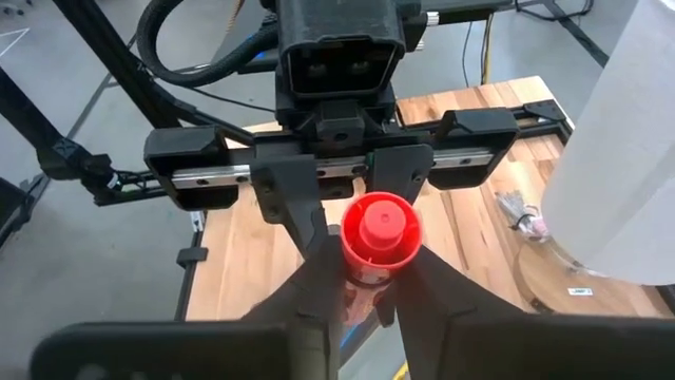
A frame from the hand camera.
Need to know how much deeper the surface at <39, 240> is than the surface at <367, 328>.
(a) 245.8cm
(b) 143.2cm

(b)

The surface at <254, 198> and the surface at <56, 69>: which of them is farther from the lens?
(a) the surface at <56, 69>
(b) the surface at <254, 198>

(a)

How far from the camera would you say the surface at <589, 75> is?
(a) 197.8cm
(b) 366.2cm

(a)

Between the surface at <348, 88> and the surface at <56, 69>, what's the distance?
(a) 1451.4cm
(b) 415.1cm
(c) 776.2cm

(b)

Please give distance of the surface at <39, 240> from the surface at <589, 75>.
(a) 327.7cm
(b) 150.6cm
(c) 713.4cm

(a)

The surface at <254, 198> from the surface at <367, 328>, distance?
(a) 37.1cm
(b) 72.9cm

(a)

